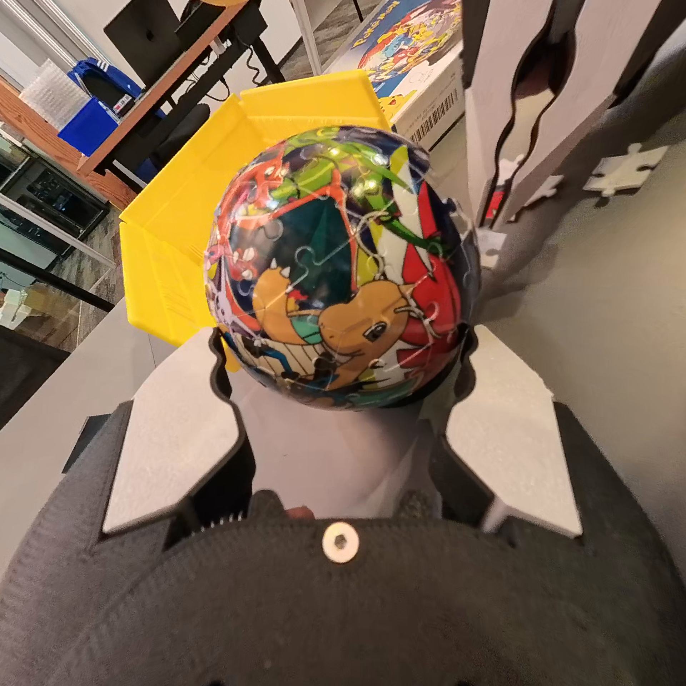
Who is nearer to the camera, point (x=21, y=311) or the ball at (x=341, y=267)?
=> The ball at (x=341, y=267)
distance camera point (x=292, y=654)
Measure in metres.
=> 0.038 m
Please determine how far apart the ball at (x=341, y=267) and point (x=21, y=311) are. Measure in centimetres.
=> 413.2 cm
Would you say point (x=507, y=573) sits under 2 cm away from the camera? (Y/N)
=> N
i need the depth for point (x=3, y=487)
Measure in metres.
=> 0.440 m
